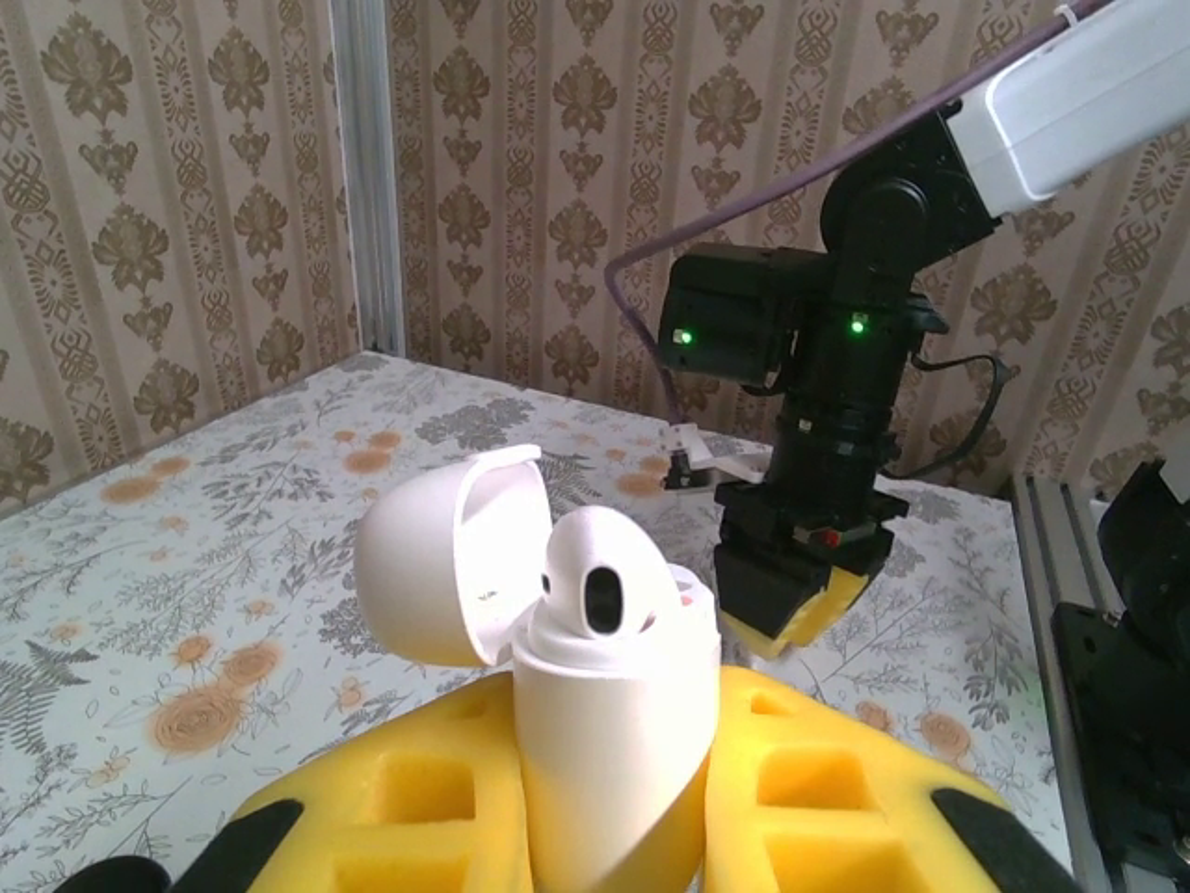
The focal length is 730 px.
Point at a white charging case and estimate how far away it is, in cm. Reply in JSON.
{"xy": [614, 726], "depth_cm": 6.4}
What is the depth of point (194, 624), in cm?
44.5
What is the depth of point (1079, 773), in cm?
39.0
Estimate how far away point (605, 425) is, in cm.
72.8
